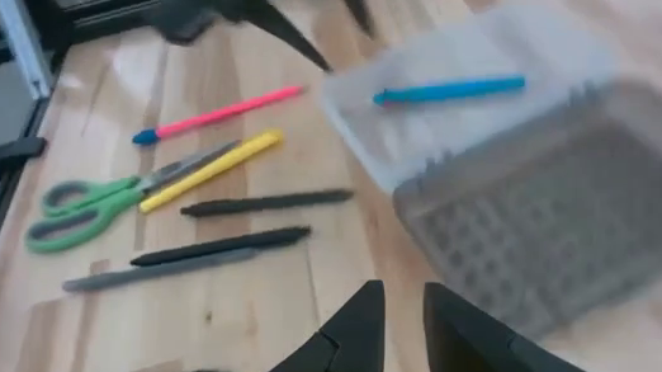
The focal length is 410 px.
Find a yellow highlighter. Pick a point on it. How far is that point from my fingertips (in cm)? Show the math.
Where the fingertips would meet: pixel (405, 296), depth ≈ 10.9 cm
Yellow highlighter: pixel (255, 145), depth ≈ 36.8 cm
Forward = object depth − fingertip depth = 36.8 − 10.9 = 25.9 cm
Right of the fingertips ≈ -10.9 cm
Down from the fingertips ≈ -9.1 cm
Straight-line distance = √(forward² + right² + down²) = √(25.9² + (-10.9)² + (-9.1)²) = 29.5 cm
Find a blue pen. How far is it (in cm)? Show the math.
Pixel: (438, 92)
Edges: (373, 99), (524, 82)
Size in the image = √((524 − 373)² + (99 − 82)²) = 152 px
True size ≈ 13.6 cm
Depth = focal length × true size / size in the image = 410 × 13.6 / 152 = 36.7 cm
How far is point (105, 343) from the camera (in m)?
0.29
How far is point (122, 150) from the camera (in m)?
0.41
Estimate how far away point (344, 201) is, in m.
0.33
